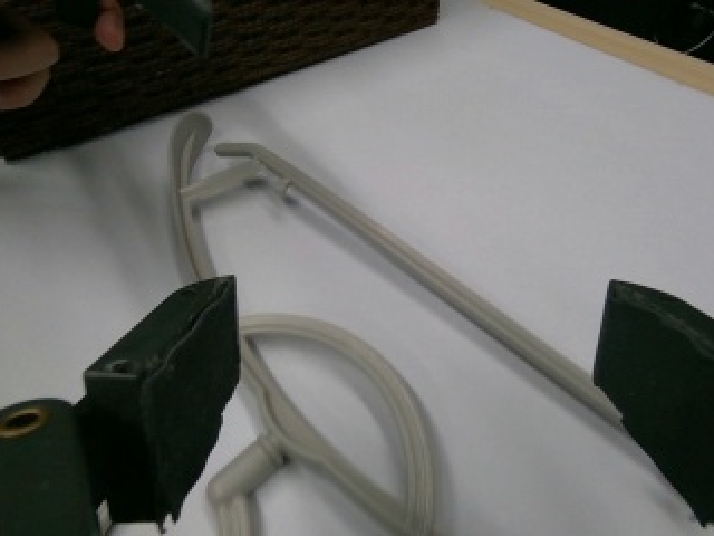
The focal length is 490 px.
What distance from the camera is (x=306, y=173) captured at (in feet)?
1.016

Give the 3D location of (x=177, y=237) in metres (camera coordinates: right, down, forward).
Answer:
(-0.101, -0.017, 0.276)

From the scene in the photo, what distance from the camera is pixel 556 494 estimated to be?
171 mm

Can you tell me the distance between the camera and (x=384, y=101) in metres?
0.361

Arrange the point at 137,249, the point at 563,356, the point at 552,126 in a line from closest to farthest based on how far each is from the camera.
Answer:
1. the point at 563,356
2. the point at 137,249
3. the point at 552,126

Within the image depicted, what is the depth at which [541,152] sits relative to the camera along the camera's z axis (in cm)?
30.9

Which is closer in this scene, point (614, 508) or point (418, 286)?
point (614, 508)

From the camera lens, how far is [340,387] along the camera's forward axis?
8.13 inches

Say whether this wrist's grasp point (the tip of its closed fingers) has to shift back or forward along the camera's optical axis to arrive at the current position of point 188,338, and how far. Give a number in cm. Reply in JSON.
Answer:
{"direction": "back", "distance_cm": 4.0}

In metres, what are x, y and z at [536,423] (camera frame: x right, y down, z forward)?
(0.071, 0.061, 0.190)

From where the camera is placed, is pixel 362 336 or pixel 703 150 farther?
pixel 703 150

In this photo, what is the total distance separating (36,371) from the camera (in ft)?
0.732

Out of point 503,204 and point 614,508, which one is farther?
point 503,204

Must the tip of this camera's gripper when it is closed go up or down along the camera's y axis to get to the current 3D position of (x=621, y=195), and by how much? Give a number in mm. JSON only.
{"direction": "up", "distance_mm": 49}

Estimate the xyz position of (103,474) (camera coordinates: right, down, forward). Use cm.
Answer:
(-3.3, 2.7, 6.5)

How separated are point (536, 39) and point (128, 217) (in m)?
0.361

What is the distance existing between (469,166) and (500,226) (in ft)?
0.185

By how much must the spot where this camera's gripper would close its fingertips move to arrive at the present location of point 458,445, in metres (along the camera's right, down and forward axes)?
(0.028, 0.062, 0.074)

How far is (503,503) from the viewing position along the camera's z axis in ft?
0.561

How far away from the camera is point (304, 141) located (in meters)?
0.333

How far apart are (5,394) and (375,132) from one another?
25.4 cm

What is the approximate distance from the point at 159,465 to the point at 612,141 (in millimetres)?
333

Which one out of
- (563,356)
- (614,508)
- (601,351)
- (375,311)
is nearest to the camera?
(601,351)

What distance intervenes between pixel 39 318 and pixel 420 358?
189mm

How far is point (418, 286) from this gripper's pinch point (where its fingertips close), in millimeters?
130

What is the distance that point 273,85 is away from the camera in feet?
1.268

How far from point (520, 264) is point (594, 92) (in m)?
0.191
